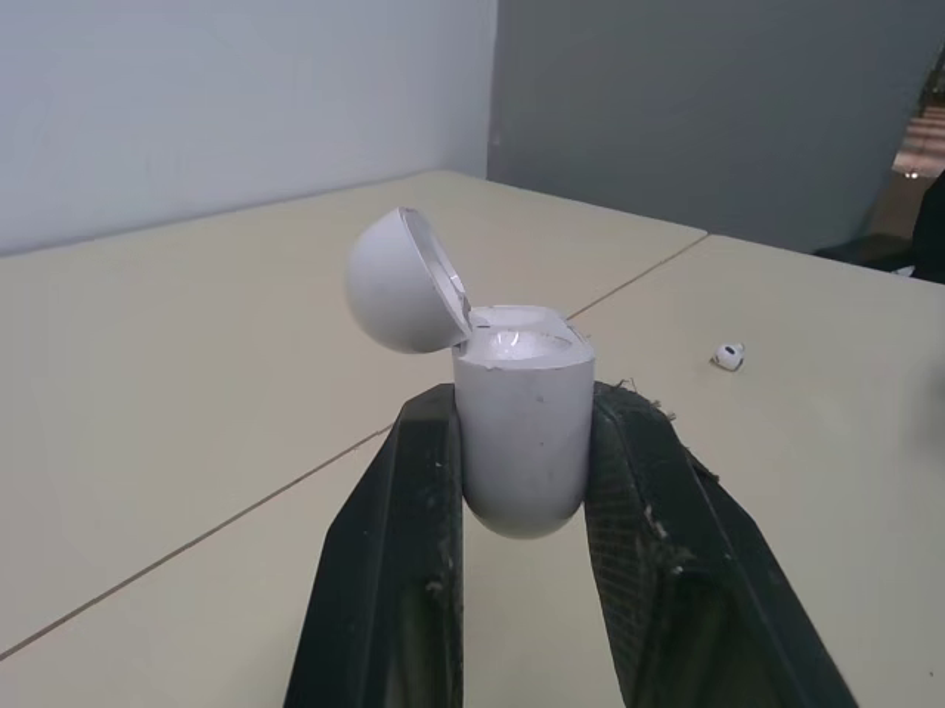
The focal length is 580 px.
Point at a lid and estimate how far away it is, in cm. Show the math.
Position in the image: (408, 303)
Edge pixels: (369, 229), (436, 350)
Size in the image = sqrt((436 - 369)^2 + (350 - 229)^2) = 138 px
Real size: about 1.9 cm
Distance from the camera = focal length * real size / size in the image = 580 * 1.9 / 138 = 8.0 cm
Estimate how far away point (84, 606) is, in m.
0.185
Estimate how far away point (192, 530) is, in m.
0.215
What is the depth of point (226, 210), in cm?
60.0
